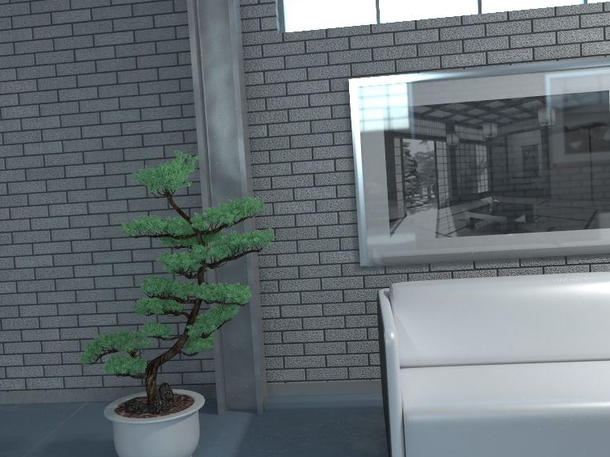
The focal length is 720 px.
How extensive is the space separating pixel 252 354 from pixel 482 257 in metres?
1.33

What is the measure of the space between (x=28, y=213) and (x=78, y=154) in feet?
1.50

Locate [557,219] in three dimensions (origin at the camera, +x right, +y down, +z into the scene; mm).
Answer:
(1318, -49, 3826)

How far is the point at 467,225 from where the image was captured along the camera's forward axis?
3.86 meters

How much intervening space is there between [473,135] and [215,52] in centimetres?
142

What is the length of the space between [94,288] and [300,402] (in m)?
1.34

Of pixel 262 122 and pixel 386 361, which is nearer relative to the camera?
pixel 386 361

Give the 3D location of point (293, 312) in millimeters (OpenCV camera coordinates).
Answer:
(-64, 464, 3989)

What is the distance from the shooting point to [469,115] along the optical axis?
3.81 metres

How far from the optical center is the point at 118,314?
13.3ft

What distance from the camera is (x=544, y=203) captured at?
151 inches

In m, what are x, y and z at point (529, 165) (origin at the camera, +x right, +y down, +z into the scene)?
(1.17, -0.33, 3.81)

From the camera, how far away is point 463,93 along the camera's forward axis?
3807 mm

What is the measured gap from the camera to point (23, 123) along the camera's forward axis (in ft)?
13.2

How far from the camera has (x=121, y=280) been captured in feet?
13.3

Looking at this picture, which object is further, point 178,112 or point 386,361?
point 178,112

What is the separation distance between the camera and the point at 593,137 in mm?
3781

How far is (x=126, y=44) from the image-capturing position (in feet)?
12.9

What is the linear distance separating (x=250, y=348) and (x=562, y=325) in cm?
156

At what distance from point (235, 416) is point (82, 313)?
1104mm

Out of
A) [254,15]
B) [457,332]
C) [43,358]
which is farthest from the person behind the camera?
[43,358]

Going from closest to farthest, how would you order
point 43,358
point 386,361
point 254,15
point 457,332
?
point 386,361 < point 457,332 < point 254,15 < point 43,358

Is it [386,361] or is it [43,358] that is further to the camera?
[43,358]
